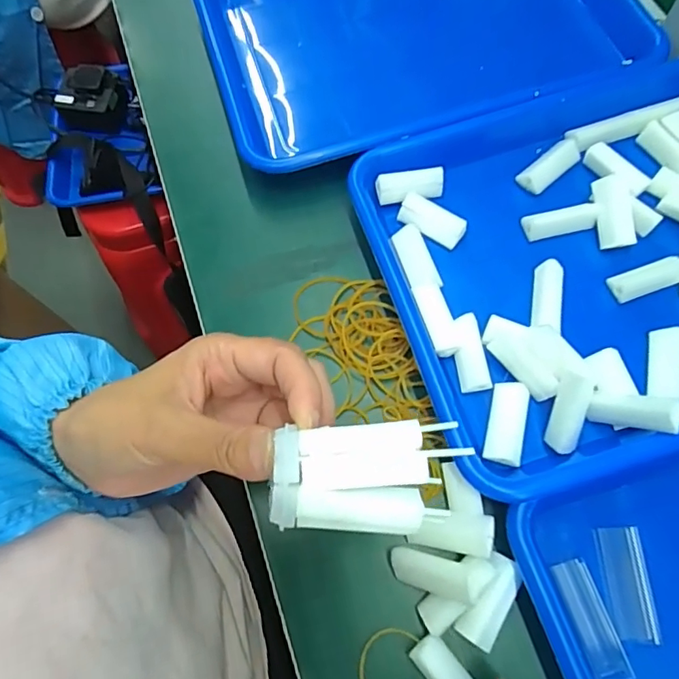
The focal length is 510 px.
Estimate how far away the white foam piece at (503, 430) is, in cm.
29.5
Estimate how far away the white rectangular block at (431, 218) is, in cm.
34.9
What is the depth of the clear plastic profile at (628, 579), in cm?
26.9
